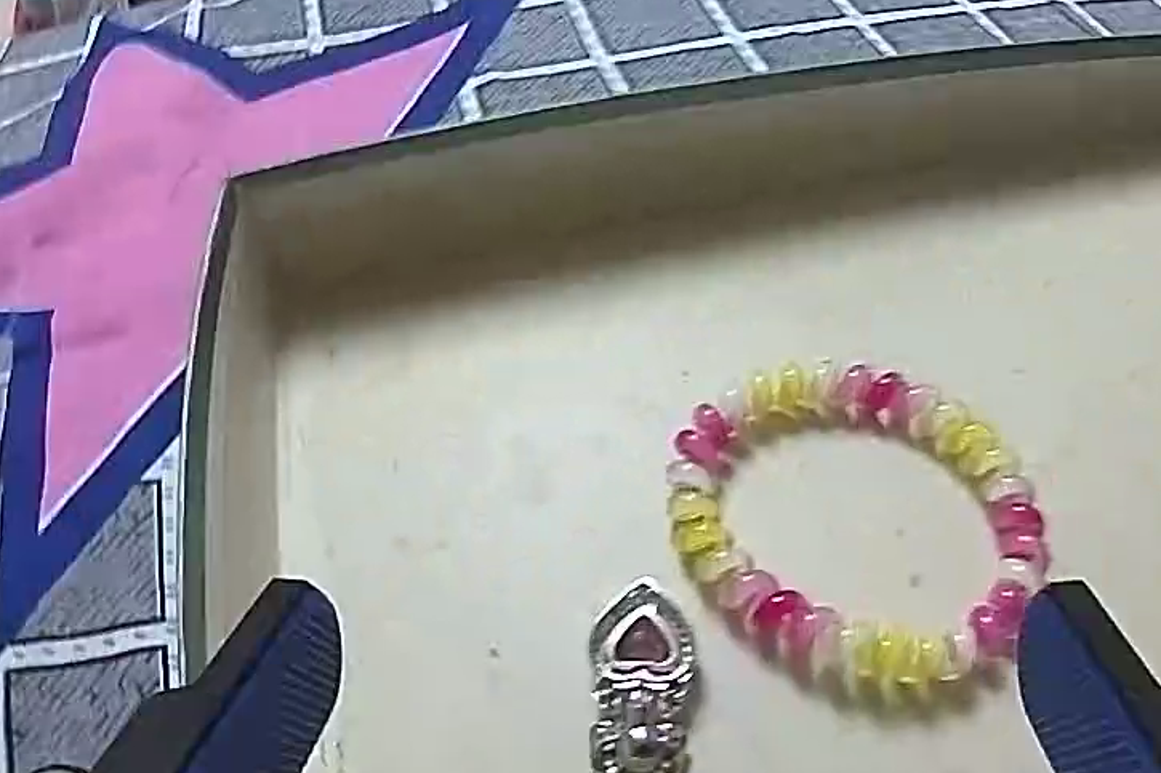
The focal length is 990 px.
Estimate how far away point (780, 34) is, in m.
0.31
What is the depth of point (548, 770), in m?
0.15
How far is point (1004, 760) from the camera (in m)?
0.15
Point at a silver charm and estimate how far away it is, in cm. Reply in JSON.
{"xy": [644, 642], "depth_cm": 16.2}
